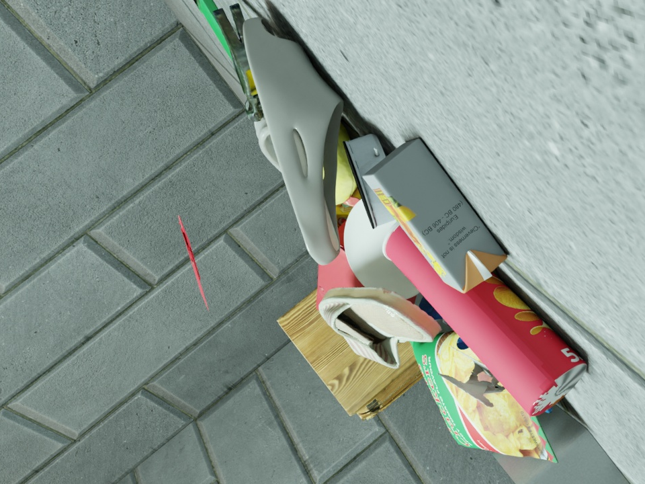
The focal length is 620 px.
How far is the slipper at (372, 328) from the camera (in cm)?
73.1
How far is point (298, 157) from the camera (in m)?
0.616
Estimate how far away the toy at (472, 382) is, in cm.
68.4
